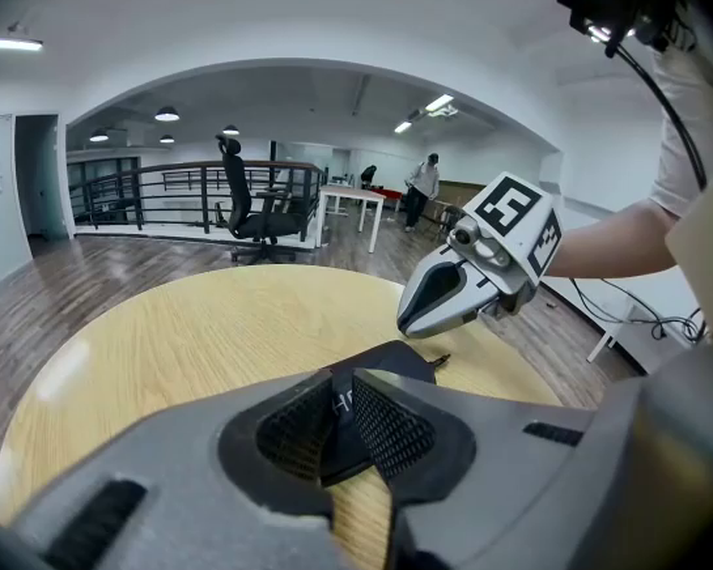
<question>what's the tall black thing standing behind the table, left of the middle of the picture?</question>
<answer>it's an office chair with a headrest.</answer>
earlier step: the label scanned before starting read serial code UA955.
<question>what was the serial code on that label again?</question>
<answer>it was UA955.</answer>
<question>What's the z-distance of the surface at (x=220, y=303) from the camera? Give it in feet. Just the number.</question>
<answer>0.7</answer>
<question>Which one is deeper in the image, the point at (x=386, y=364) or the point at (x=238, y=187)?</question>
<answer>point at (x=238, y=187)</answer>
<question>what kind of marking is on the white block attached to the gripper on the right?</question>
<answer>it has black and white square marker patterns, like fiducial tags.</answer>
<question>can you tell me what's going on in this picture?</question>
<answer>two grippers are over a round wooden table with a flat black item on it, in a big open room with a chair, a railing and people in the background.</answer>
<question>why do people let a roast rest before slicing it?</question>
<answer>resting helps the meat hold on to its juices when you cut it.</answer>
